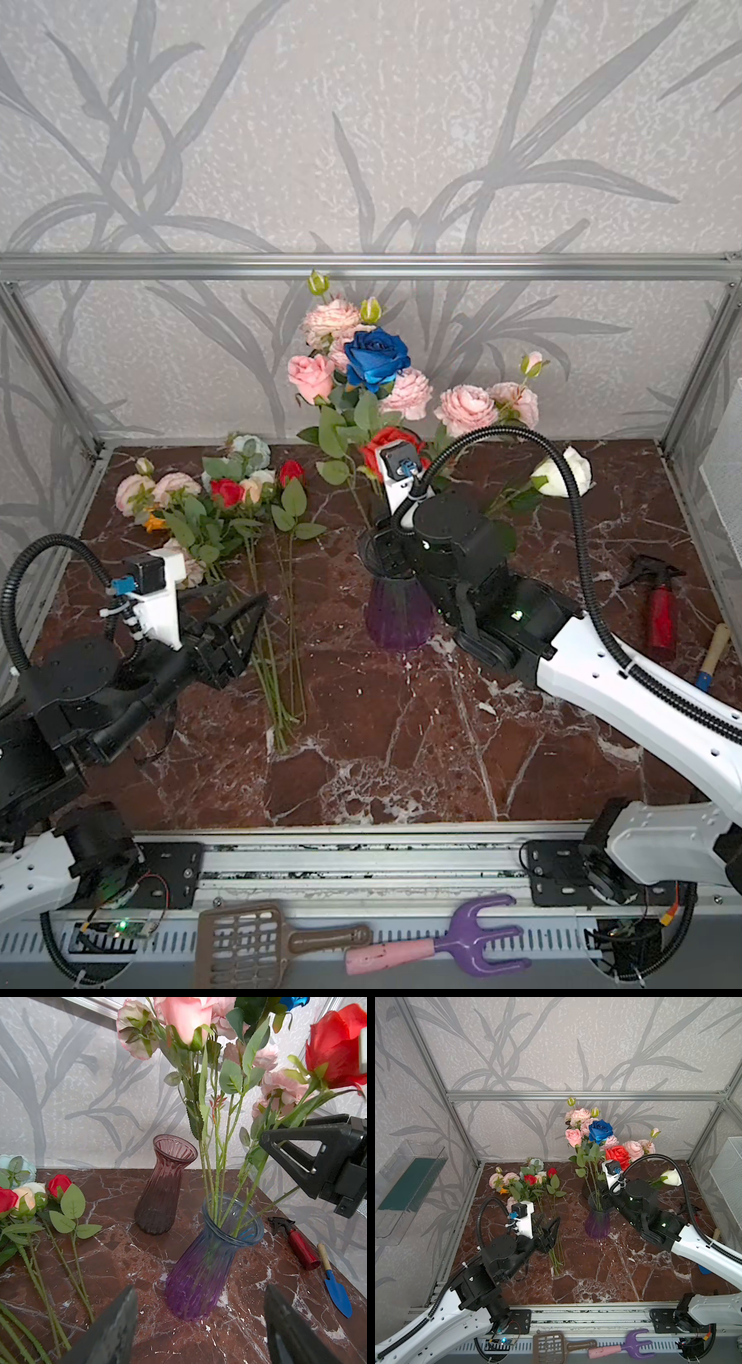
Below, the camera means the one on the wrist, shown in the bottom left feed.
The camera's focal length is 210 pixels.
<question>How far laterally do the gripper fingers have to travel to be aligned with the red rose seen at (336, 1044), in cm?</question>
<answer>Probably 11.9cm to the right.</answer>
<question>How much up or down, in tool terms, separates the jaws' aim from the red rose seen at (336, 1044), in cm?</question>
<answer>Just 10.5cm up.</answer>
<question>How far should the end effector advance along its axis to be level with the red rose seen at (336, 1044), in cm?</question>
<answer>14.2cm forward.</answer>
